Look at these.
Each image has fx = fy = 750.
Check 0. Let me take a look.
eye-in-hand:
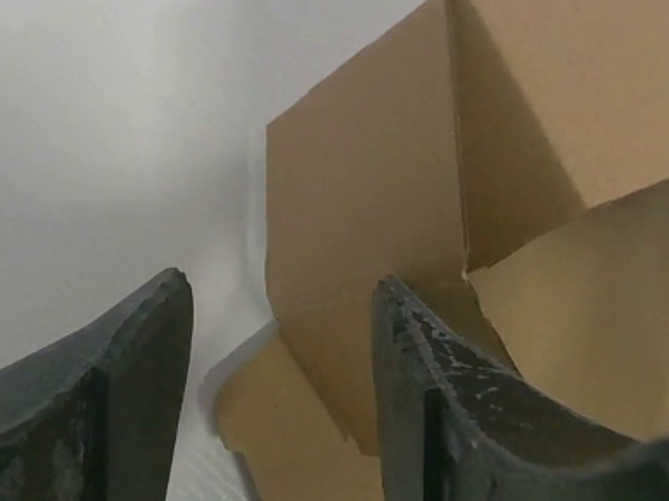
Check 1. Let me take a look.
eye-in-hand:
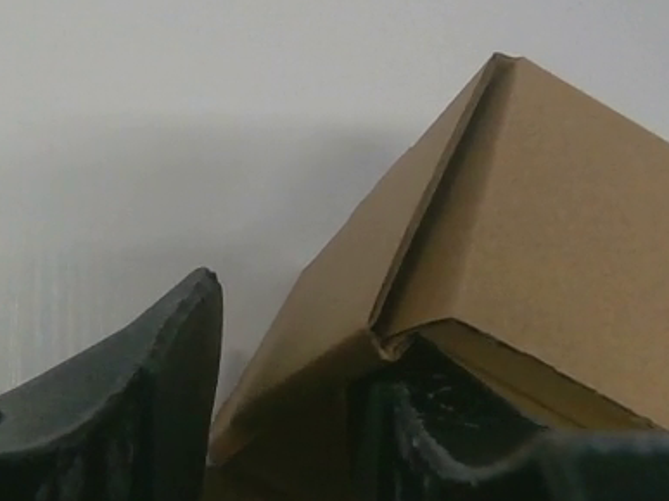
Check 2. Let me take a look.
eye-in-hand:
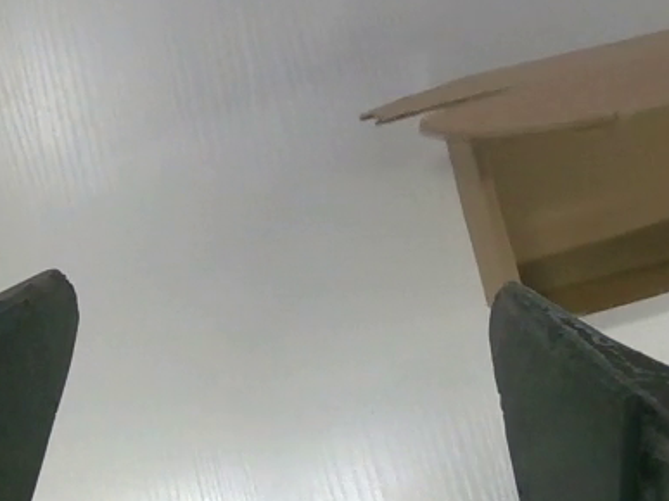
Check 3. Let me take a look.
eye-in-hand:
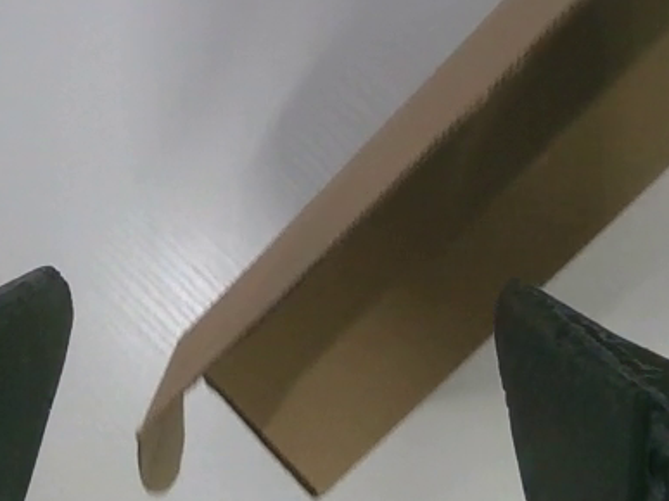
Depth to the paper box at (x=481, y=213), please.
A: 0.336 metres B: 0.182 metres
B

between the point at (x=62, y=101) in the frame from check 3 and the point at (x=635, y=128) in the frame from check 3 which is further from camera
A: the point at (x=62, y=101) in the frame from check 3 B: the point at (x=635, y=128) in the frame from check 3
A

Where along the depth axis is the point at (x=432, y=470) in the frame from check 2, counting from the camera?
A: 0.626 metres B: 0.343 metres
B

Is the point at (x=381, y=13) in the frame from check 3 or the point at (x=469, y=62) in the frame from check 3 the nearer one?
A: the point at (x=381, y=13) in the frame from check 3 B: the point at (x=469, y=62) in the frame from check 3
B

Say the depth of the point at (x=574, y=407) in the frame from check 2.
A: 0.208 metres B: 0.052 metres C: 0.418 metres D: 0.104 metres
D

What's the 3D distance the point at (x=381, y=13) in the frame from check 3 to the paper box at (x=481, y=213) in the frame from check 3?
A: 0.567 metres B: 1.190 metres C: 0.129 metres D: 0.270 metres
C

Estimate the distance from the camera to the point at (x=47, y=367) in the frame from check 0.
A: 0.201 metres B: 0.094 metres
B

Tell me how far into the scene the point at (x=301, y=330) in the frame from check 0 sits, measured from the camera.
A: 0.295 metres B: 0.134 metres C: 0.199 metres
C

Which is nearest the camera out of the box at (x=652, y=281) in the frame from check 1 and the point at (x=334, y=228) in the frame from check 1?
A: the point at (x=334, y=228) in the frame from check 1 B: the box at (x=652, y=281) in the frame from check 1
B

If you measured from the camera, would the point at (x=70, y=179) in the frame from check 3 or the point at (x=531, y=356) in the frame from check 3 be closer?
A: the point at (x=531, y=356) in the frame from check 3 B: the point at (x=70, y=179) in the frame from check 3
A

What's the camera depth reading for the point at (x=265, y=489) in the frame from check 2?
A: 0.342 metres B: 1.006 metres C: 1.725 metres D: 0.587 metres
A

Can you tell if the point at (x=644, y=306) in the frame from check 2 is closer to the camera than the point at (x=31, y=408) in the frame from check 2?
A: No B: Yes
A

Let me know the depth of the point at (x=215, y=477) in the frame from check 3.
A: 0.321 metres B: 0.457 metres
A

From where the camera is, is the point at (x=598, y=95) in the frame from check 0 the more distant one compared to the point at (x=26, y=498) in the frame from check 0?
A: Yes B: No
A

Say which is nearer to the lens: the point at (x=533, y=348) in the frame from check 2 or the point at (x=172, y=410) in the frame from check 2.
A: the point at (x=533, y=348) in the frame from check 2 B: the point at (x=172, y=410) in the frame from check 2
A

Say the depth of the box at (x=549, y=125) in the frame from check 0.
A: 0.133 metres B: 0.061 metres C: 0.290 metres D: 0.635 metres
A

